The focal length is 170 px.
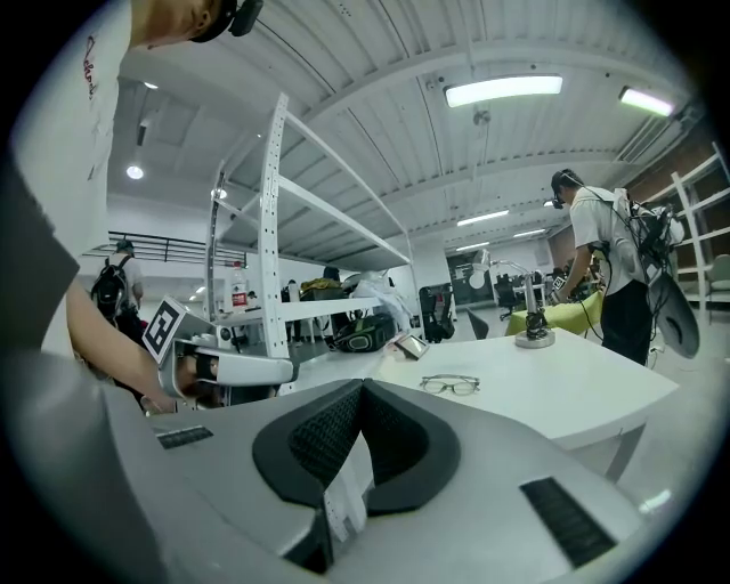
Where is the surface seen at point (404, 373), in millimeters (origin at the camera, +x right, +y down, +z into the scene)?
(123, 262, 508)

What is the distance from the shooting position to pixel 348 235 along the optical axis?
3.475ft

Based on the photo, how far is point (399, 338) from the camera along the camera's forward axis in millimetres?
700

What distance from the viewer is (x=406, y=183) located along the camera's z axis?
2.609 meters

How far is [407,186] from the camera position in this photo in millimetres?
2689

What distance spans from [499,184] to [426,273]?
2825 millimetres

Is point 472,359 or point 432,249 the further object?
point 432,249

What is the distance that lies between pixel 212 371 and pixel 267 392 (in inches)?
2.49

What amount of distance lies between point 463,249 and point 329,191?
460.4 centimetres

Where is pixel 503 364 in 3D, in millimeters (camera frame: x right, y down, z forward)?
(406, 216, 404)

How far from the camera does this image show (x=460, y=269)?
4.703 metres

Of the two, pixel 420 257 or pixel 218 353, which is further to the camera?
pixel 420 257

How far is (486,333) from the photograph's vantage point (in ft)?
4.070

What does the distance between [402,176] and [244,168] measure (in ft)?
7.823

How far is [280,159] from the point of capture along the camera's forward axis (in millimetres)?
776

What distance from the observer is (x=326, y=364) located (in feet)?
3.581

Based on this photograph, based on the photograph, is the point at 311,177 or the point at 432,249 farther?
the point at 432,249

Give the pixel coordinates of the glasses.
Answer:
(448, 386)
